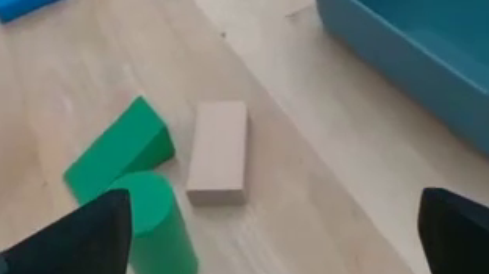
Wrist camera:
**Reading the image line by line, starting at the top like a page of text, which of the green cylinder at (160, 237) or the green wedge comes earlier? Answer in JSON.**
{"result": "the green wedge"}

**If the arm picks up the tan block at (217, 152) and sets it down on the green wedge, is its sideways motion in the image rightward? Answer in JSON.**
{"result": "no"}

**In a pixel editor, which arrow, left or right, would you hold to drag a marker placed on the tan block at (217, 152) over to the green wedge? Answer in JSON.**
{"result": "left"}

